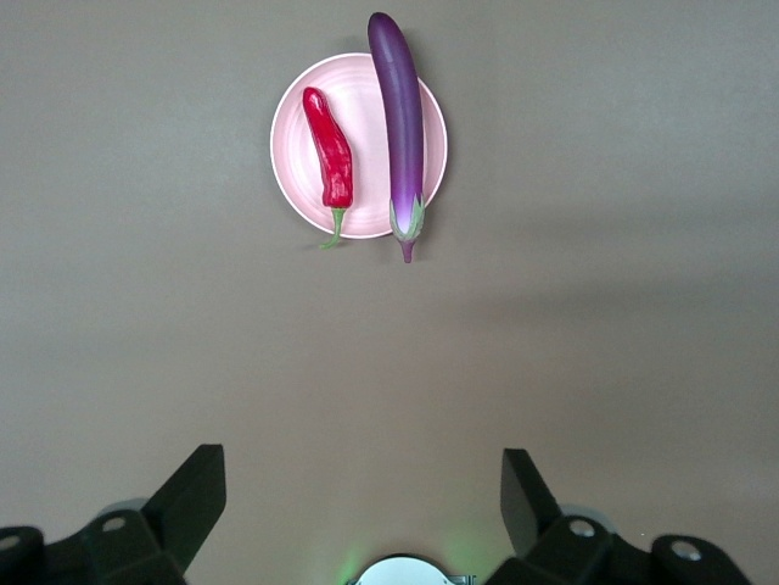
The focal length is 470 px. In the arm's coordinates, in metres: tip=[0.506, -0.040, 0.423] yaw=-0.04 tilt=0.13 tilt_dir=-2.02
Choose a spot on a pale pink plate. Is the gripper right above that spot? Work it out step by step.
Pale pink plate: pixel (292, 165)
Spot straight below the gripper: (402, 275)
Error right in the image ≈ -0.123 m
Error up in the image ≈ 0.133 m
Image right, in the arm's axes = (cos(yaw), sin(yaw)) = (cos(-0.04), sin(-0.04)) = (0.999, -0.040)
Image up, in the arm's axes = (-sin(yaw), cos(yaw)) = (0.040, 0.999)
Move = error right · image right + error up · image up = -0.123 · (0.999, -0.040) + 0.133 · (0.040, 0.999) = (-0.118, 0.138) m
Goal = tip + move = (0.506, -0.040) + (-0.118, 0.138) = (0.388, 0.098) m
Distance to move = √((-0.118)² + 0.138²) = 0.182 m
Lined up (within 0.02 m)? 0.182 ≥ 0.02, so no
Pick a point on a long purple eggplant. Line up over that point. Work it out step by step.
Long purple eggplant: pixel (399, 110)
Spot straight below the gripper: (402, 275)
Error right in the image ≈ 0.003 m
Error up in the image ≈ 0.180 m
Image right, in the arm's axes = (cos(yaw), sin(yaw)) = (cos(-0.04), sin(-0.04)) = (0.999, -0.040)
Image up, in the arm's axes = (-sin(yaw), cos(yaw)) = (0.040, 0.999)
Move = error right · image right + error up · image up = 0.003 · (0.999, -0.040) + 0.180 · (0.040, 0.999) = (0.010, 0.180) m
Goal = tip + move = (0.506, -0.040) + (0.010, 0.180) = (0.516, 0.140) m
Distance to move = √(0.010² + 0.180²) = 0.180 m
Already lined up (within 0.02 m)? 0.180 ≥ 0.02, so no
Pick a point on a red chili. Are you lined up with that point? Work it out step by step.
Red chili: pixel (329, 151)
Spot straight below the gripper: (402, 275)
Error right in the image ≈ -0.076 m
Error up in the image ≈ 0.145 m
Image right, in the arm's axes = (cos(yaw), sin(yaw)) = (cos(-0.04), sin(-0.04)) = (0.999, -0.040)
Image up, in the arm's axes = (-sin(yaw), cos(yaw)) = (0.040, 0.999)
Move = error right · image right + error up · image up = -0.076 · (0.999, -0.040) + 0.145 · (0.040, 0.999) = (-0.070, 0.148) m
Goal = tip + move = (0.506, -0.040) + (-0.070, 0.148) = (0.436, 0.108) m
Distance to move = √((-0.070)² + 0.148²) = 0.164 m
Lined up (within 0.02 m)? 0.164 ≥ 0.02, so no
